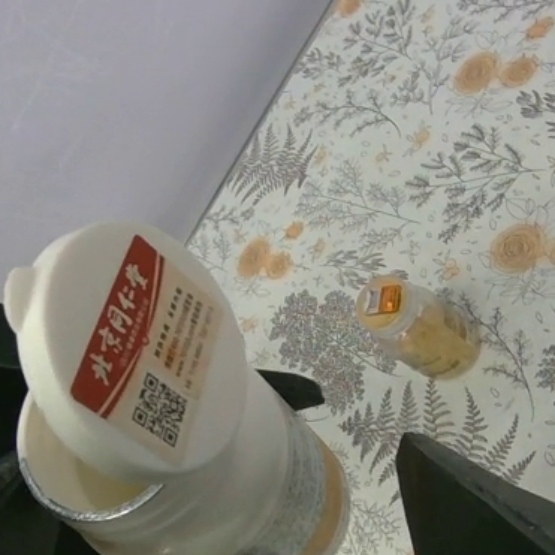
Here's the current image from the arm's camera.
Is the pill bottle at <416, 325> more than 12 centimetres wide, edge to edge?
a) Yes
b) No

b

